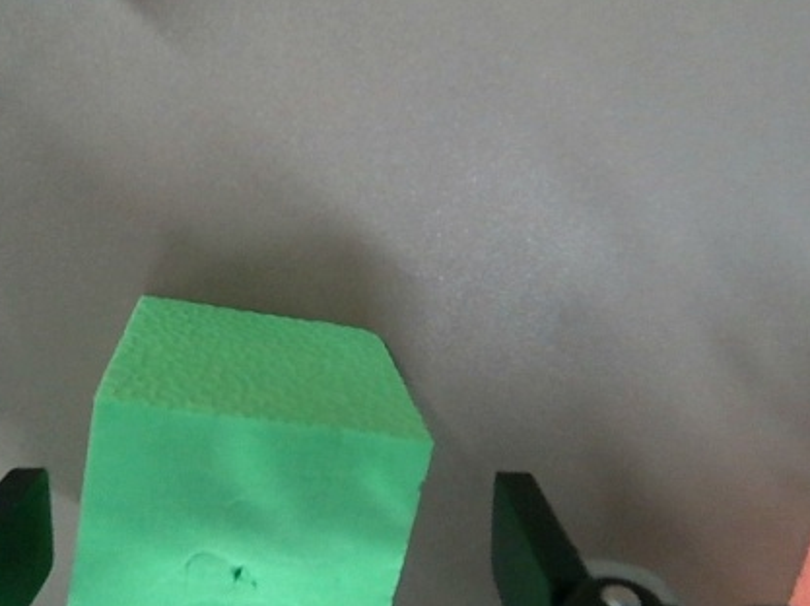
The green block located at (x=245, y=523) lies roughly 34 mm from the fingertips.
